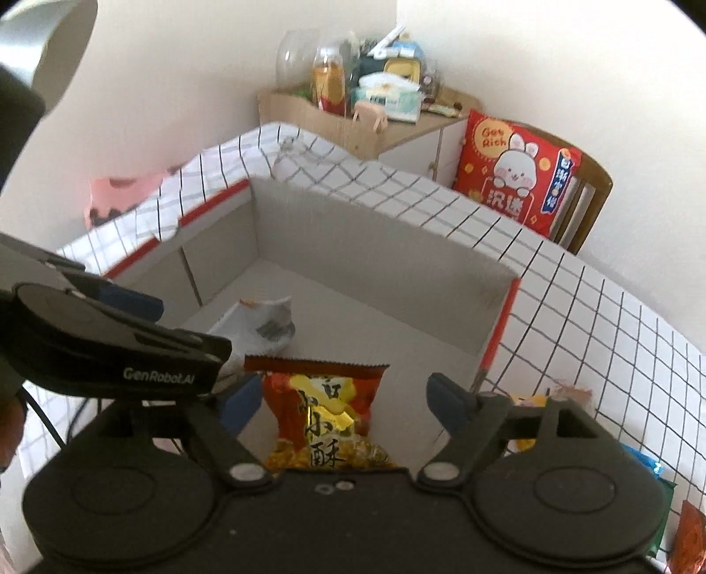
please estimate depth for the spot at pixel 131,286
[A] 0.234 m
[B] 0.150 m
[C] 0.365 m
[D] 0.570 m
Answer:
A
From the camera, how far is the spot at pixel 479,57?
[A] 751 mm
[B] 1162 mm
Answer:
A
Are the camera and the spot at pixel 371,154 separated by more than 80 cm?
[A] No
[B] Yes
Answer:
A
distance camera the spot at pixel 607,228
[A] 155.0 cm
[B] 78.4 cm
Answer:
B
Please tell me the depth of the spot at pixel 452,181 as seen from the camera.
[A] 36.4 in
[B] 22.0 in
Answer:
A
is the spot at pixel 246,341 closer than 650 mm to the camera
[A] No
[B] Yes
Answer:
B
